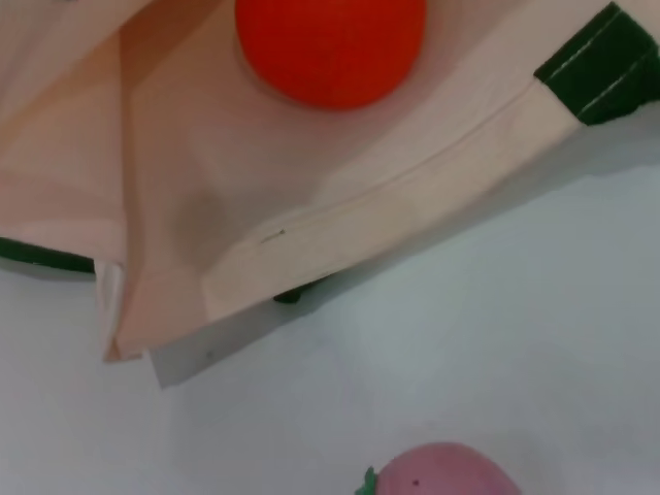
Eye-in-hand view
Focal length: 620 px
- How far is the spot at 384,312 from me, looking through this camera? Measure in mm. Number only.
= 319
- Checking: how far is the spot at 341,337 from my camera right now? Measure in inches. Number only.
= 12.5
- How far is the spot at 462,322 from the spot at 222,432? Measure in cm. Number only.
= 13.0
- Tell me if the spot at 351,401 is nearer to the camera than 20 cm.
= no
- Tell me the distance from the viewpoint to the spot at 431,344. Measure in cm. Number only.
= 31.0
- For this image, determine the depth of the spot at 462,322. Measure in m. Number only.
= 0.312
